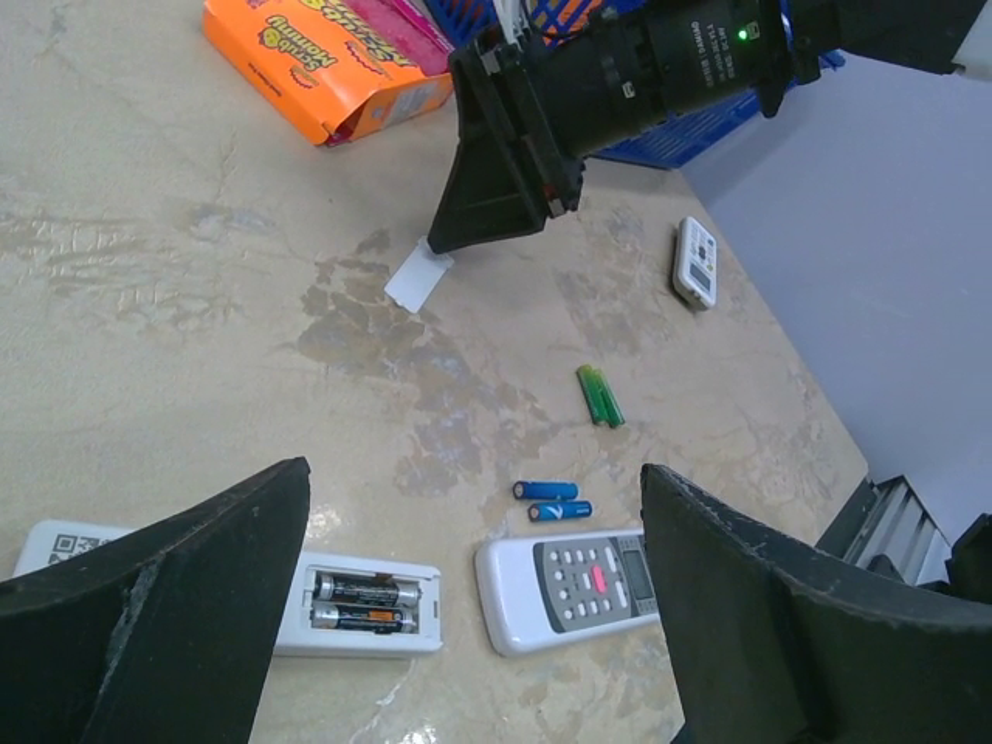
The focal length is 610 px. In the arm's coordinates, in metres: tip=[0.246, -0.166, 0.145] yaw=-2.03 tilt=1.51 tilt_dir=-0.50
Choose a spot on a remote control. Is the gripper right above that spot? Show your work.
Remote control: at (560, 589)
Where the gripper would land: (302, 600)
Offset right in the picture: about 0.131 m
Offset up in the picture: about 0.031 m
Picture right, in the arm's axes = (cos(yaw), sin(yaw)) = (cos(-2.03), sin(-2.03)) = (-0.443, -0.896)
Picture up, in the arm's axes = (-sin(yaw), cos(yaw)) = (0.896, -0.443)
Move = offset right * picture right + offset up * picture up = 0.131 * (-0.443, -0.896) + 0.031 * (0.896, -0.443) = (-0.030, -0.131) m
Target = tip + move = (0.246, -0.166) + (-0.030, -0.131) = (0.216, -0.297) m
Distance to move = sqrt((-0.030)^2 + (-0.131)^2) = 0.134 m
Lined up (within 0.02 m)? 0.134 >= 0.02, so no
